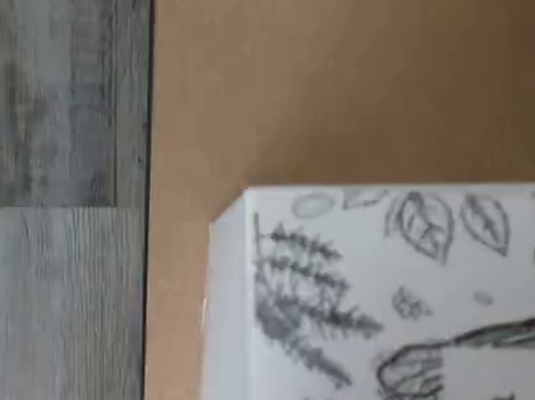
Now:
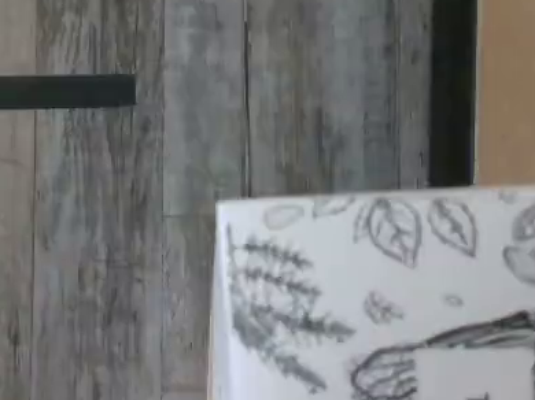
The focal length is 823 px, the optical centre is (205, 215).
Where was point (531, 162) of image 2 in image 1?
[224, 126]
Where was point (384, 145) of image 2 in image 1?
[97, 113]
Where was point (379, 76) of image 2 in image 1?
[90, 23]
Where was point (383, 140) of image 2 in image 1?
[95, 106]
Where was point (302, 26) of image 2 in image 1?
out of view
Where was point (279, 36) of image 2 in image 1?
out of view
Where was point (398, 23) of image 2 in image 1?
out of view
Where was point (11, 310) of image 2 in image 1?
out of view
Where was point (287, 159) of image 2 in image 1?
out of view
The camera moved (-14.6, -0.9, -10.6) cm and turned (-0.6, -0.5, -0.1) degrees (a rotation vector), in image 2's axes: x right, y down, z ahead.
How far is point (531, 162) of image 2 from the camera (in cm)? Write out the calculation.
In image 1: (224, 126)
Lens distortion: small
With the camera's turn undone = (224, 126) rotated by (0.6, 0.5, 0.1) degrees = (231, 117)
Disparity in x = 231 - 531 = -300 px
Pixels from centre = 231 - 205 = 26 px
Depth = (focal length * move right - pixels from centre * move ahead) / disparity = (823 * (-14.6) - 26 * (-10.6)) / (-300) = (-12015.8 - (-275.6)) / (-300) = -11740.2 / (-300) = 39.1 cm
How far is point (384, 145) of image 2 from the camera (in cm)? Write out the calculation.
In image 1: (97, 113)
Lens distortion: small
With the camera's turn undone = (97, 113) rotated by (0.6, 0.5, 0.1) degrees = (104, 104)
Disparity in x = 104 - 384 = -280 px
Pixels from centre = 104 - 205 = -101 px
Depth = (focal length * move right - pixels from centre * move ahead) / disparity = (823 * (-14.6) - (-101) * (-10.6)) / (-280) = (-12015.8 - 1070.6) / (-280) = -13086.4 / (-280) = 46.7 cm
